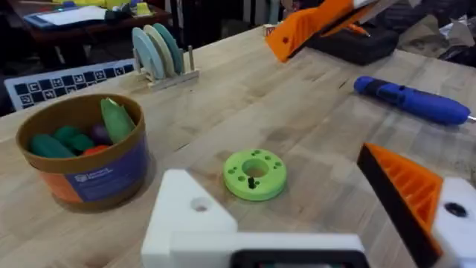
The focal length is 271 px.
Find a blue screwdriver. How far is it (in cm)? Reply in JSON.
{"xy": [412, 101], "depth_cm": 51.5}
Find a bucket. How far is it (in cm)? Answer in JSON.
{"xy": [85, 157], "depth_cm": 28.1}
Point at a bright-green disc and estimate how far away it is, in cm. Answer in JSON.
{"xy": [254, 173], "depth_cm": 39.4}
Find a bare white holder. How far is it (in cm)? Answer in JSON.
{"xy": [190, 212], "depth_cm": 10.6}
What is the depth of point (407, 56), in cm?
79.5
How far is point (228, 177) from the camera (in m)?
0.369
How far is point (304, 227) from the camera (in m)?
0.330
